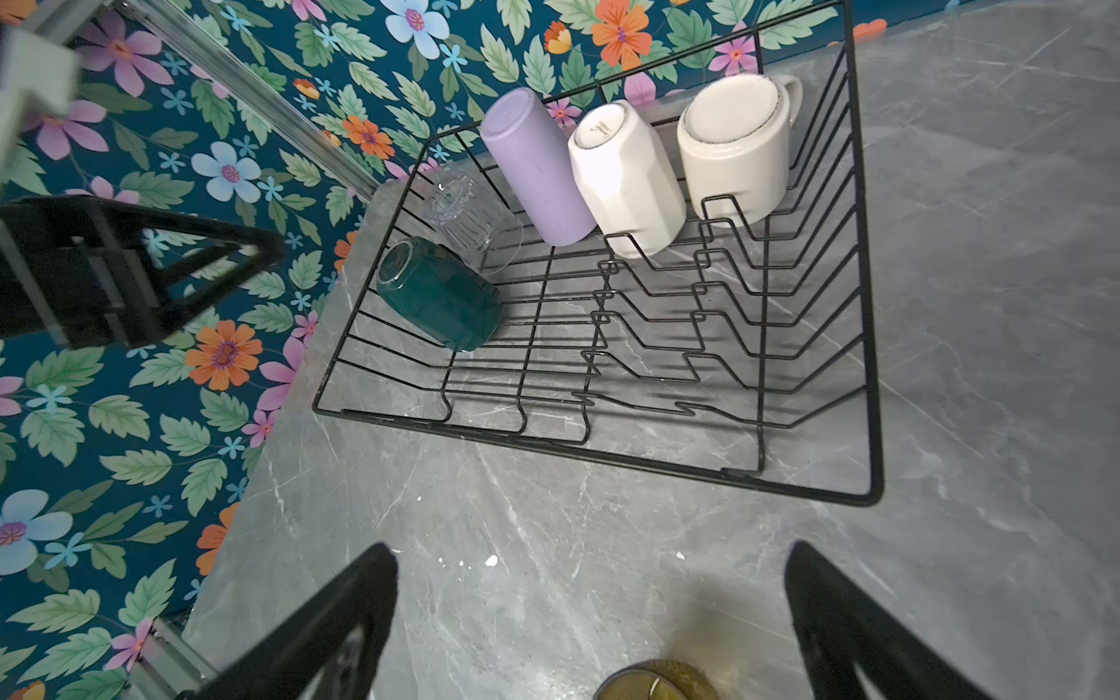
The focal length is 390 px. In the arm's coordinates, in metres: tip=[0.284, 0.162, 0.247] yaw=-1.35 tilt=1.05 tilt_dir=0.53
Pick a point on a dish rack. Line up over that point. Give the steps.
Dish rack: pixel (690, 363)
Going straight down, the gripper lands at: (734, 574)
Gap right in the picture ≈ -0.010 m
Gap up in the picture ≈ 0.154 m
Picture right, in the arm's axes = (cos(yaw), sin(yaw)) = (cos(-1.35), sin(-1.35)) = (0.219, -0.976)
Picture up, in the arm's axes = (-sin(yaw), cos(yaw)) = (0.976, 0.219)
Move = gap right · picture right + gap up · picture up = -0.010 · (0.219, -0.976) + 0.154 · (0.976, 0.219) = (0.148, 0.043) m
Target = tip + move = (0.284, 0.162) + (0.148, 0.043) = (0.432, 0.205) m
Distance to move = √(0.148² + 0.043²) = 0.154 m
Lined up to begin with (within 0.02 m)? 0.154 ≥ 0.02, so no
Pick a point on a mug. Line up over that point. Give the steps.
Mug: pixel (732, 127)
Going straight down, the gripper lands at: (734, 574)
Gap right in the picture ≈ 0.063 m
Gap up in the picture ≈ 0.268 m
Picture right, in the arm's axes = (cos(yaw), sin(yaw)) = (cos(-1.35), sin(-1.35)) = (0.219, -0.976)
Picture up, in the arm's axes = (-sin(yaw), cos(yaw)) = (0.976, 0.219)
Move = gap right · picture right + gap up · picture up = 0.063 · (0.219, -0.976) + 0.268 · (0.976, 0.219) = (0.275, -0.003) m
Target = tip + move = (0.284, 0.162) + (0.275, -0.003) = (0.559, 0.159) m
Distance to move = √(0.275² + (-0.003)²) = 0.275 m
Lined up to begin with (within 0.02 m)? 0.275 ≥ 0.02, so no
